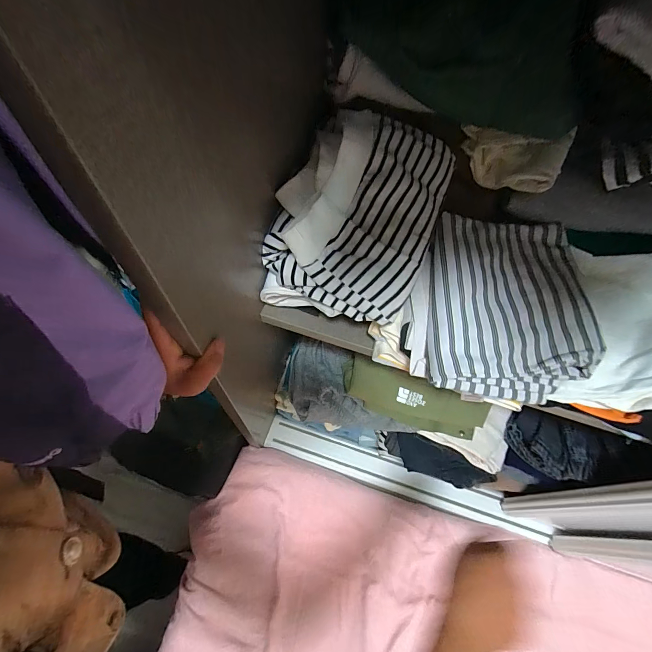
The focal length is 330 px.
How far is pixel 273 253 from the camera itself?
38.9cm

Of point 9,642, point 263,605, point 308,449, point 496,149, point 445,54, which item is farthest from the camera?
point 308,449

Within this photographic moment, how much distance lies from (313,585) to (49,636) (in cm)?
51.2

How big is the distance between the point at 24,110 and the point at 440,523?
81.4 cm

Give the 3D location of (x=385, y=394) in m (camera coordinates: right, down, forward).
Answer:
(0.100, 0.116, 0.542)

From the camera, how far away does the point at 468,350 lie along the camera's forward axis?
0.357 metres

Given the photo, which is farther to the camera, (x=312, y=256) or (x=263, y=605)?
(x=263, y=605)

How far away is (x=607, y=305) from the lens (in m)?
0.421

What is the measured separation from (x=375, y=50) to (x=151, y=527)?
1.306 metres

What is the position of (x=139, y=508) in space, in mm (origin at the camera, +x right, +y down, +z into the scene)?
(-593, 582, 1039)

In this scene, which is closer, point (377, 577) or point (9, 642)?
point (9, 642)

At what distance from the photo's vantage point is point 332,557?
2.082 feet

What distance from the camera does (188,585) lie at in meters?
0.607

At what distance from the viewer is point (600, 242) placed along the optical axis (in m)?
0.436

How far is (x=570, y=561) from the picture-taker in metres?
0.641

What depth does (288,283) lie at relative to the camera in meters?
0.391

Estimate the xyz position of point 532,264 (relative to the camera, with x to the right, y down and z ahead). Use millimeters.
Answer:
(256, -76, 401)

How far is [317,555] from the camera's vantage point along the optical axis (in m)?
0.636

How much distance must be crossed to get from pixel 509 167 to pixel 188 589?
868 mm

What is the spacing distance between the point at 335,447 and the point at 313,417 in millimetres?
183

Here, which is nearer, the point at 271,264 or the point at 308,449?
the point at 271,264

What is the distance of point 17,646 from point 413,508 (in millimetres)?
654

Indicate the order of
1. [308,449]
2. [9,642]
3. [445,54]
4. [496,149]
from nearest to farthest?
[9,642] < [445,54] < [496,149] < [308,449]
